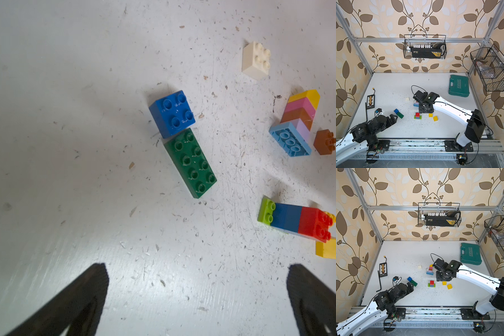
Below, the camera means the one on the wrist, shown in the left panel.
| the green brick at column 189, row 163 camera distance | 186 millimeters |
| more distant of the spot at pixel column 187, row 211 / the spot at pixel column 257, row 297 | the spot at pixel column 257, row 297 |
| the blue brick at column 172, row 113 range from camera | 174 millimeters |
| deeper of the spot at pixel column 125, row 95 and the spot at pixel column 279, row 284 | the spot at pixel column 279, row 284 |
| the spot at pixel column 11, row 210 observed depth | 145 millimeters |
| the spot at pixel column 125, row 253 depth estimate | 173 millimeters |
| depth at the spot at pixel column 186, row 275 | 196 millimeters |
